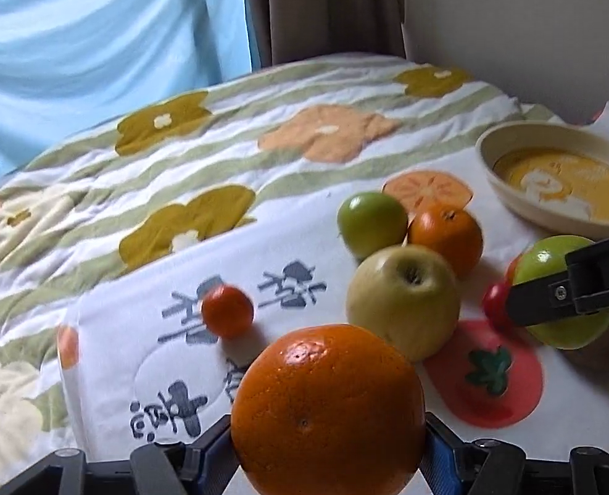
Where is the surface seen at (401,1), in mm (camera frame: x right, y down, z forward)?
(330, -896, 1461)

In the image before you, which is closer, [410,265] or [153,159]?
[410,265]

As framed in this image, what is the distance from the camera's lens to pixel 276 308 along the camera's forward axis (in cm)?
33.8

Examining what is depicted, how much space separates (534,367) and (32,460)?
1.808 ft

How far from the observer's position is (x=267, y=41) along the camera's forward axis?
1.516 m

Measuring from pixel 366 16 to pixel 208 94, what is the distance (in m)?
0.707

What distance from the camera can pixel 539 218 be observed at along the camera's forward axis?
354 mm

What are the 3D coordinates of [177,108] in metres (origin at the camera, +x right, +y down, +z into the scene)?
(-0.345, -0.387, 1.188)

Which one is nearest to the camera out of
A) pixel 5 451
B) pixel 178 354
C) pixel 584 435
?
pixel 584 435

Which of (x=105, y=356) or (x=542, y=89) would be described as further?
(x=542, y=89)

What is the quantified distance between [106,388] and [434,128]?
0.853 meters

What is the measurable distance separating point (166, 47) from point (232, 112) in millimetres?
578

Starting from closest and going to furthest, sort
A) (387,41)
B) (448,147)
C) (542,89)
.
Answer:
(448,147) < (542,89) < (387,41)

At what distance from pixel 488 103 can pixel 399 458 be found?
40.12 inches

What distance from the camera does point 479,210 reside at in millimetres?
400

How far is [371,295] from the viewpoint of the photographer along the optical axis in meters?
0.263

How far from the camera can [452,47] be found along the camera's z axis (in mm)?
1359

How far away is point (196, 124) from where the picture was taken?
1.114 metres

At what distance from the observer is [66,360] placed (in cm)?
31.7

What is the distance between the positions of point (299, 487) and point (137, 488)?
1.84 inches

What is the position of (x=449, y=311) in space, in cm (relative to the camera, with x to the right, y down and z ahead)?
(8.6, 3.7, 26.1)

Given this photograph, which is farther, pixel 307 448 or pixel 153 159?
pixel 153 159

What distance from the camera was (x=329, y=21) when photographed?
1.517 m
